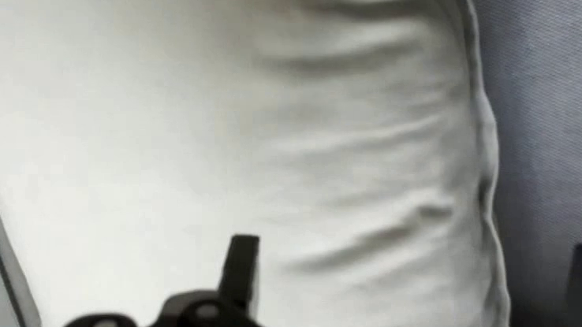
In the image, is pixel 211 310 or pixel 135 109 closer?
pixel 211 310

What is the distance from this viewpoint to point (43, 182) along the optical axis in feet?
0.794

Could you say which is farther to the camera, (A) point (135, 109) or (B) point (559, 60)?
(B) point (559, 60)

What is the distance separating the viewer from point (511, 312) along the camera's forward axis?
0.304 metres

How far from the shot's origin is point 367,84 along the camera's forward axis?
0.189 metres

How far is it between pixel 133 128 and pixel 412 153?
98 mm

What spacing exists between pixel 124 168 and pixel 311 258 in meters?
0.076

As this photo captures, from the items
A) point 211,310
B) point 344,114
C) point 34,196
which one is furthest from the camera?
point 34,196

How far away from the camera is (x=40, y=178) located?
243 mm

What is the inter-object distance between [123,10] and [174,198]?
6.6 cm

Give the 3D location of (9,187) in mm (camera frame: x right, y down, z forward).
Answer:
(-126, 11, 259)

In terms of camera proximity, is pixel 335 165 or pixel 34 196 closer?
pixel 335 165

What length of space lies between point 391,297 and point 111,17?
0.138 metres

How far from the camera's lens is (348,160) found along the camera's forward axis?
0.194 m

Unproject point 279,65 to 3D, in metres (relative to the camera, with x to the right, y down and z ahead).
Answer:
(-0.004, -0.031, 0.186)

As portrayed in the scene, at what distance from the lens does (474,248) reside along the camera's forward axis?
22.4cm

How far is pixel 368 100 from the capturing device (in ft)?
0.624

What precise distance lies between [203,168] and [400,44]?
0.077 meters

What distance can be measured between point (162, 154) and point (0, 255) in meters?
0.275

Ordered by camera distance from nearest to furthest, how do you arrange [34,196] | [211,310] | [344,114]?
[211,310] < [344,114] < [34,196]

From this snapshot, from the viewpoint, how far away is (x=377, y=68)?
0.619 feet

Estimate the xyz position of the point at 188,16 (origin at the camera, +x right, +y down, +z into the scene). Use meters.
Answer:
(-0.032, -0.046, 0.187)

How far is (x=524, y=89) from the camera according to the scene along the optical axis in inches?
10.53
